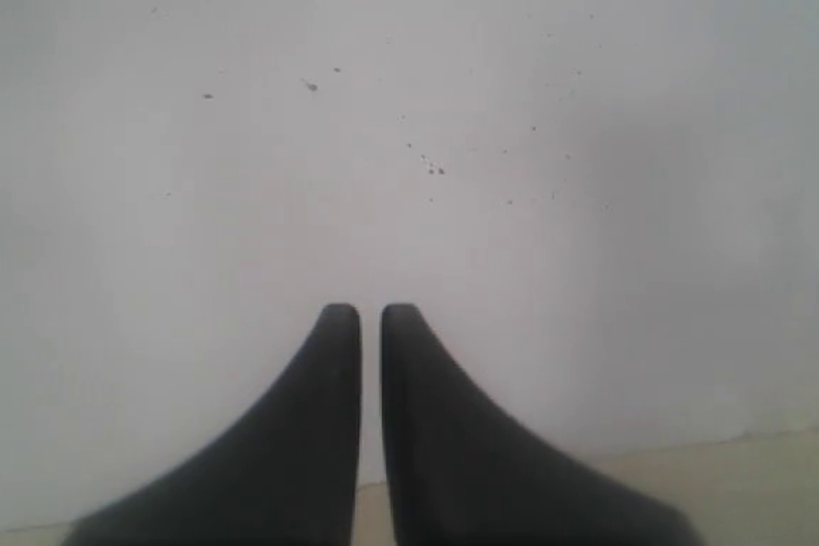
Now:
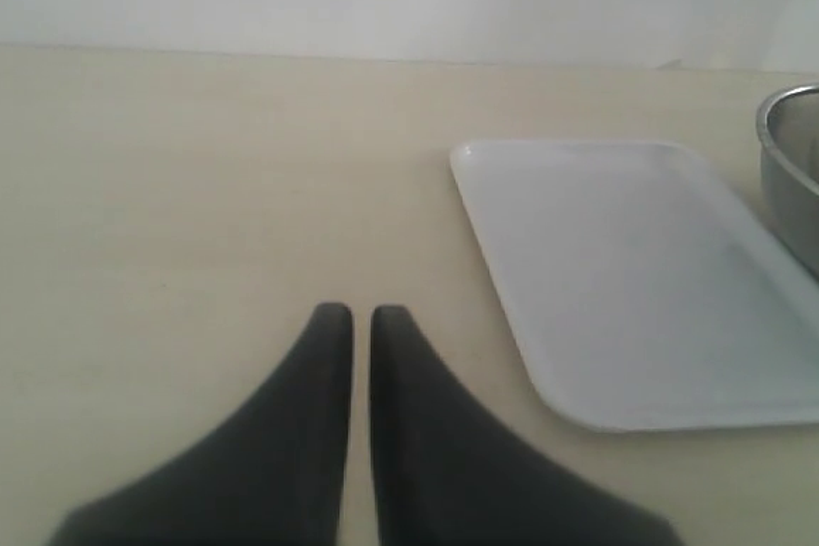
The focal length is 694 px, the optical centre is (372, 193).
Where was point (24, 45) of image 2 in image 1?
hidden
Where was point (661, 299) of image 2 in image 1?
out of view
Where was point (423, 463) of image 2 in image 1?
on the gripper
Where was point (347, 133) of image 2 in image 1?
out of view
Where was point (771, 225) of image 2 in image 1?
out of view
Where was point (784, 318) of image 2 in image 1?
out of view
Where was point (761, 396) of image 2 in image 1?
out of view
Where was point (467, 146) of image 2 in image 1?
out of view
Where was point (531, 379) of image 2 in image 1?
out of view
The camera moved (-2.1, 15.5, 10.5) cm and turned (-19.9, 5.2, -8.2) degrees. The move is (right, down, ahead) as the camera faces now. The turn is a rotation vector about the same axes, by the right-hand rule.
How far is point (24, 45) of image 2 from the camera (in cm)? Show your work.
Same point in image 1: hidden, so can't triangulate
Estimated depth ≈ 62.8 cm
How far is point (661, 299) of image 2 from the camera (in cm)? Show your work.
Same point in image 1: out of view, so can't triangulate
Estimated depth ≈ 40.7 cm
